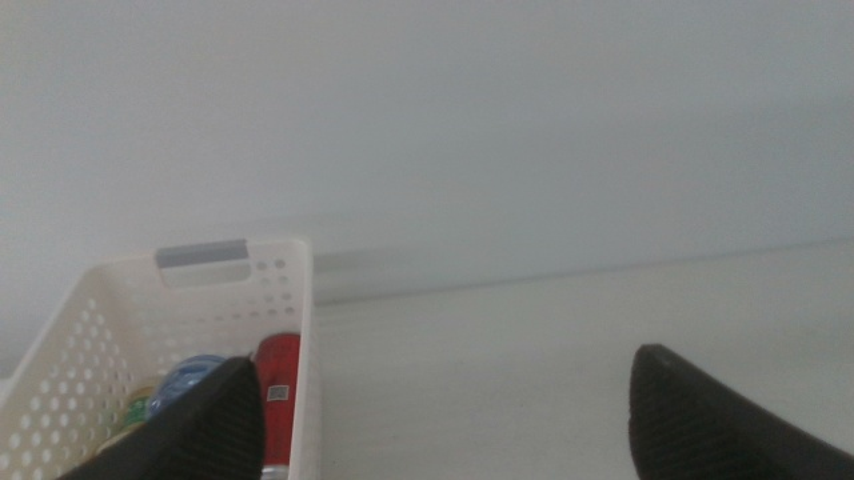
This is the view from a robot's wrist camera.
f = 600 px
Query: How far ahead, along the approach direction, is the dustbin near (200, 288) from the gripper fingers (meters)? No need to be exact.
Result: 0.35m
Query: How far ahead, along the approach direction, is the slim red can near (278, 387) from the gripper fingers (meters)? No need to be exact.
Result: 0.30m
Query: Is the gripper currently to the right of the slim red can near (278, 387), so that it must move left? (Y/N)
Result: Y
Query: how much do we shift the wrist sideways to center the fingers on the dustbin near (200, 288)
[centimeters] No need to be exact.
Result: left: 19cm
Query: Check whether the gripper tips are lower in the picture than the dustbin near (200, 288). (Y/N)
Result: Y
